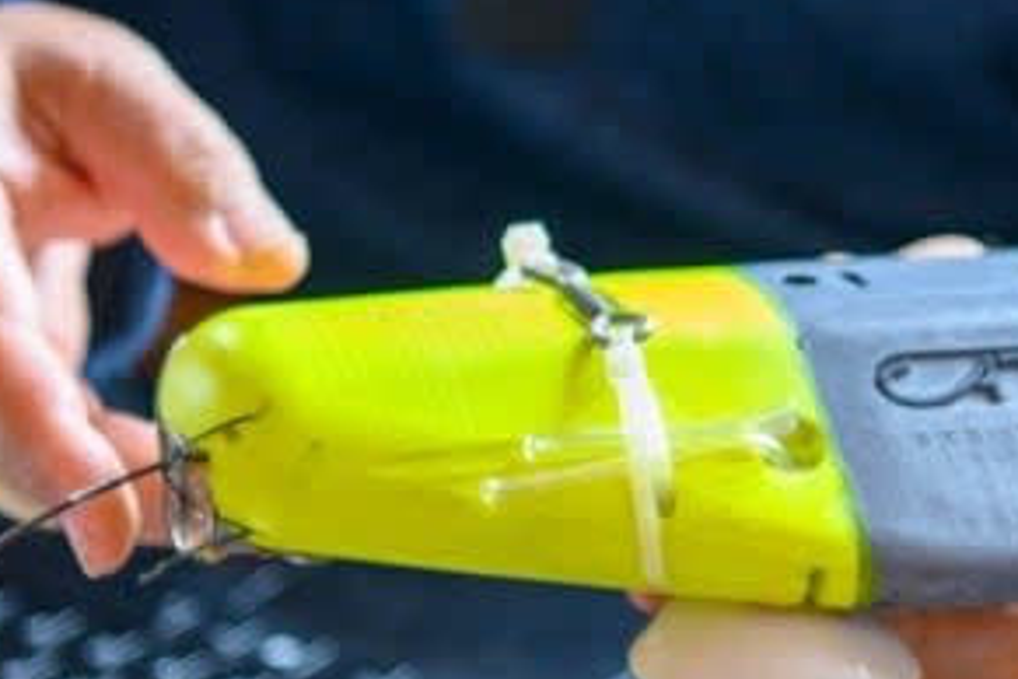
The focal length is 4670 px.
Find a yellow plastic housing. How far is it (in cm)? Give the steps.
Location: (522, 439)
Opposite edges: (159, 397), (844, 474)
Apparent size = sqrt((844 - 159)**2 + (474 - 397)**2) = 689 px
Physical size ~ 11.8 cm
Distance = focal length * physical size / apparent size = 4670 * 11.8 / 689 = 80.0 cm
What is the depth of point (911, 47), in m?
1.18
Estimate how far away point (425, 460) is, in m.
0.79
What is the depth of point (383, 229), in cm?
121.7
